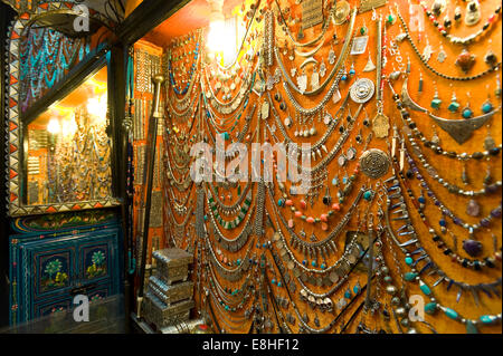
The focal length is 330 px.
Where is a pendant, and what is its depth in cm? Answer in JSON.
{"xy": [461, 126], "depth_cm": 63.1}
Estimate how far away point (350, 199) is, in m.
0.79
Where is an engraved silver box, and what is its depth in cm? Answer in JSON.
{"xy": [172, 265], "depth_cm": 123.6}
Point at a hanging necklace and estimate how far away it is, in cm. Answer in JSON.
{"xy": [438, 237], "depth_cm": 65.7}
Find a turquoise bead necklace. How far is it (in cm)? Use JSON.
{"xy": [428, 289], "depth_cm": 67.0}
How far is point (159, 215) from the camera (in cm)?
150.7
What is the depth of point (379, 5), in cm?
73.9
